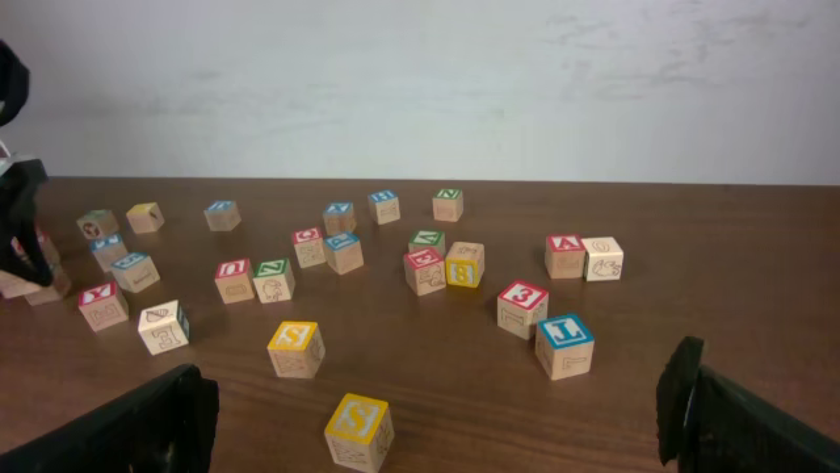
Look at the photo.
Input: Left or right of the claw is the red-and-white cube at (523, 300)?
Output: right
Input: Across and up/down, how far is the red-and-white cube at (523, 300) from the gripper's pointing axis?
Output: right by 8.3 cm, down by 11.5 cm
